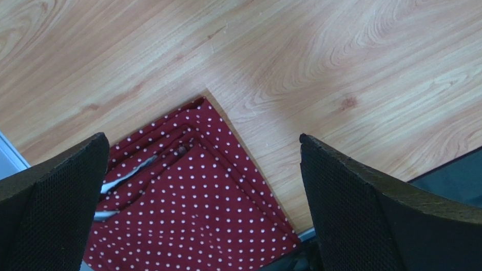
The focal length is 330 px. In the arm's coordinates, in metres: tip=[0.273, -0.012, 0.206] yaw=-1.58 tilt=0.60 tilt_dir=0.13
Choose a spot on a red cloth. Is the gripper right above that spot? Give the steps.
Red cloth: pixel (199, 227)
Spot straight below the gripper: (223, 62)
Offset right in the image ≈ -0.021 m
Offset up in the image ≈ -0.184 m
Image right, in the arm's axes = (cos(yaw), sin(yaw)) = (cos(-1.58), sin(-1.58)) = (-0.009, -1.000)
Image up, in the arm's axes = (-sin(yaw), cos(yaw)) = (1.000, -0.009)
Move = offset right · image right + offset up · image up = -0.021 · (-0.009, -1.000) + (-0.184) · (1.000, -0.009) = (-0.184, 0.023) m
Goal = tip + move = (0.273, -0.012) + (-0.184, 0.023) = (0.089, 0.011) m
Length of the move = √((-0.184)² + 0.023²) = 0.185 m
Lined up (within 0.02 m)? 0.185 ≥ 0.02, so no
